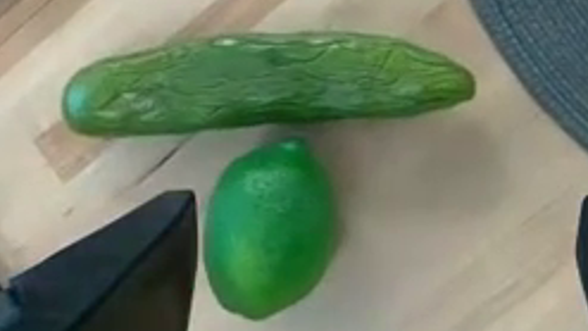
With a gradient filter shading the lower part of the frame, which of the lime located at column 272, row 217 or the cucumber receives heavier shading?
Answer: The lime.
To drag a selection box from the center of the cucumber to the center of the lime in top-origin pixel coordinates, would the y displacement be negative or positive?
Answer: Positive.
